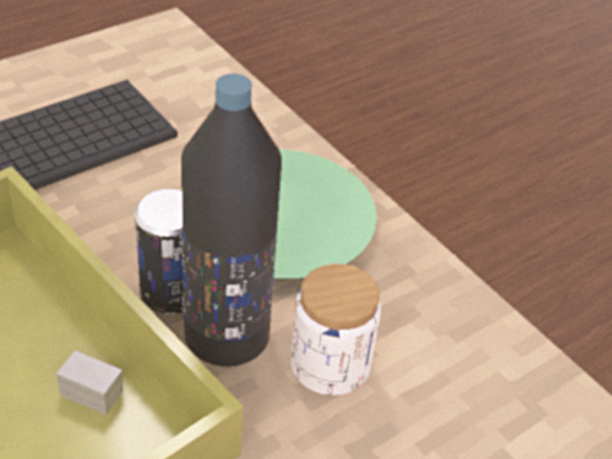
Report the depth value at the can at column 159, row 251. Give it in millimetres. 943 mm
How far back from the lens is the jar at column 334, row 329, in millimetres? 884 mm
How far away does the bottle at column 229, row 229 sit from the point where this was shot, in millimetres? 837 mm
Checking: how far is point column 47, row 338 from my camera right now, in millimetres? 974 mm
